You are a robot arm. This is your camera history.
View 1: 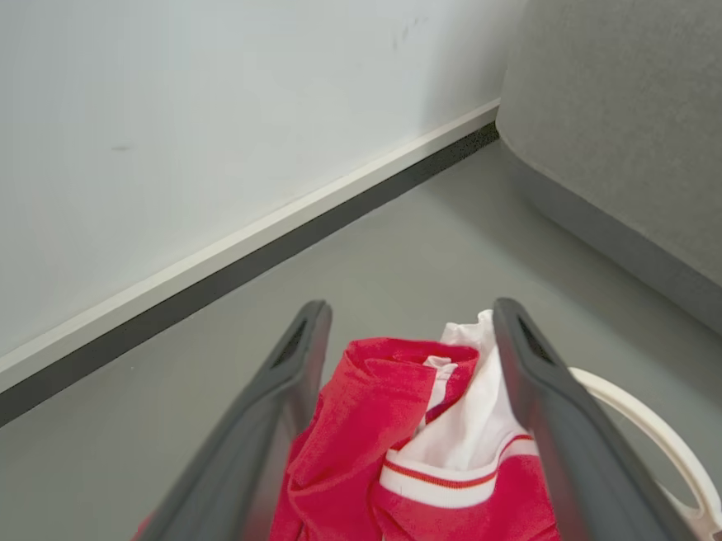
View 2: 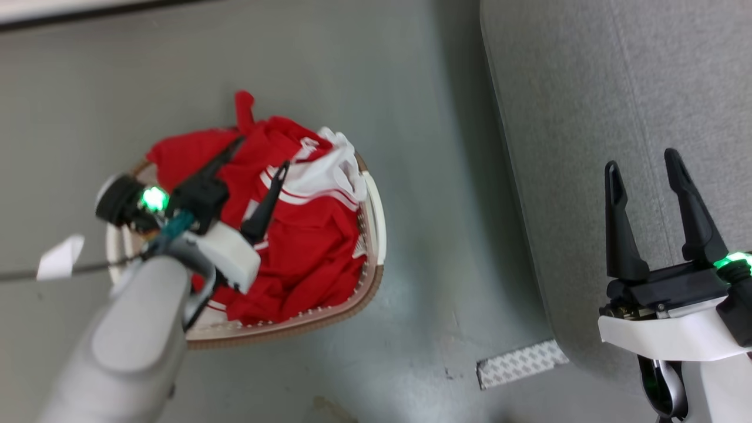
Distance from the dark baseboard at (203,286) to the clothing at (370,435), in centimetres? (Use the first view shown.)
31.6 cm
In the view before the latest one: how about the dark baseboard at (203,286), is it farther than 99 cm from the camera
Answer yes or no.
no
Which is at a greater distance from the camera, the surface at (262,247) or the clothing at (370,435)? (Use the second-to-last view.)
the surface at (262,247)
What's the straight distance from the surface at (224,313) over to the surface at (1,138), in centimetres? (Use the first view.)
24.7 cm
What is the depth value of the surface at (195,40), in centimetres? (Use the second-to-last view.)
31.3 cm
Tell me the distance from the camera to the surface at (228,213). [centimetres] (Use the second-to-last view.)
42.7 cm
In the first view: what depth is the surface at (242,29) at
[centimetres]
32.6 cm
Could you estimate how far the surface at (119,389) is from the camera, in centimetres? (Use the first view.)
42.0 cm
